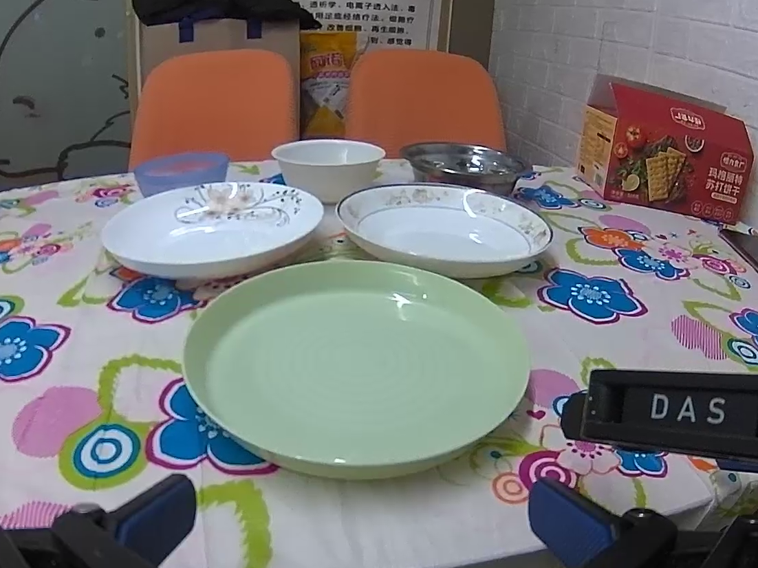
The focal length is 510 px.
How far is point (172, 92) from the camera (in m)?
0.936
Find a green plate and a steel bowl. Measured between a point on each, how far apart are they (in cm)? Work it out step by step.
Green plate: pixel (334, 368), depth ~ 28.3 cm
Steel bowl: pixel (483, 160), depth ~ 55.8 cm
Offset across the image ~ 28.0 cm
Depth offset = 55.8 - 28.3 = 27.5 cm
Distance = sqrt(offset across the image**2 + depth offset**2) = sqrt(28.0**2 + 27.5**2) = 39.2 cm
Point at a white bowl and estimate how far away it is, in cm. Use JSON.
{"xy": [330, 169], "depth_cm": 46.5}
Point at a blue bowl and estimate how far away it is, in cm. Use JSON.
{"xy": [188, 175], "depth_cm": 45.0}
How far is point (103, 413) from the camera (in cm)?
24.1
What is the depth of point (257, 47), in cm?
115.1
